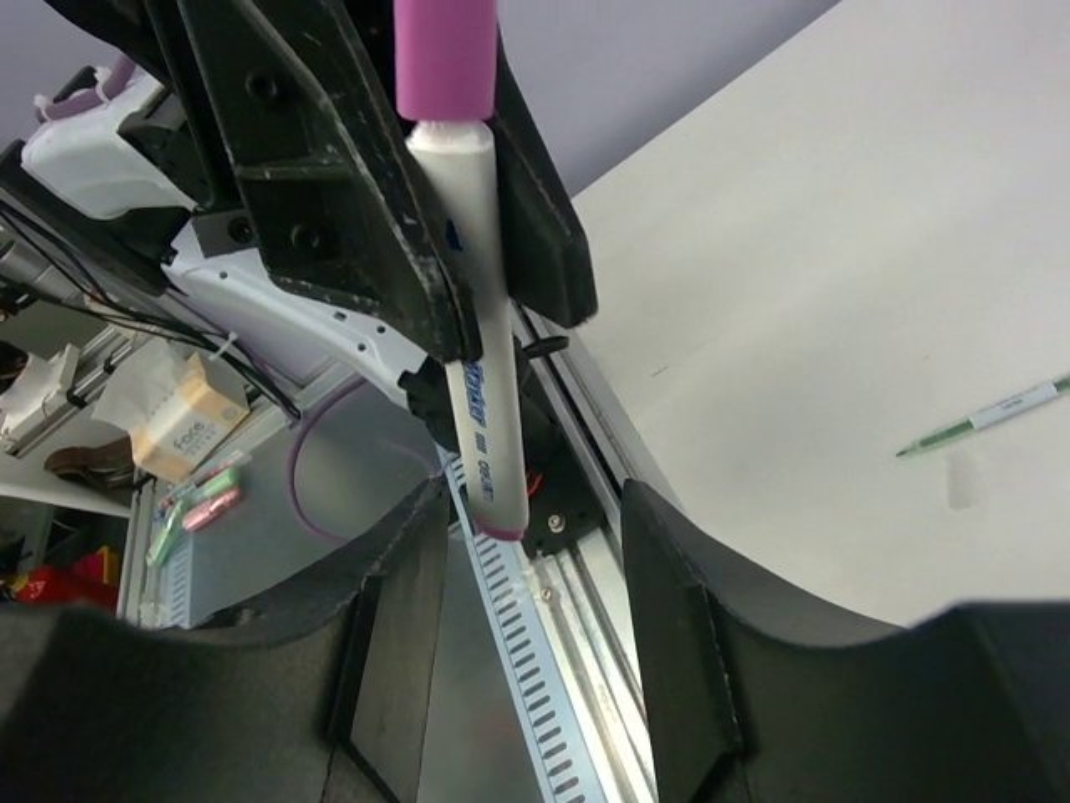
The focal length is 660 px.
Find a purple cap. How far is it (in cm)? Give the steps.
Pixel: (443, 37)
Opposite edges: (397, 61), (495, 61)
Size in the image = 495 - 397 = 98 px
True size: about 1.3 cm
Distance = focal length * true size / size in the image = 660 * 1.3 / 98 = 8.8 cm
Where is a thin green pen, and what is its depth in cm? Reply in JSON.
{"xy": [1042, 393], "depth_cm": 39.0}
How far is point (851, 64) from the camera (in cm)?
61.4
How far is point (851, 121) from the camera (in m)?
0.58
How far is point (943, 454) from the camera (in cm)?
40.2
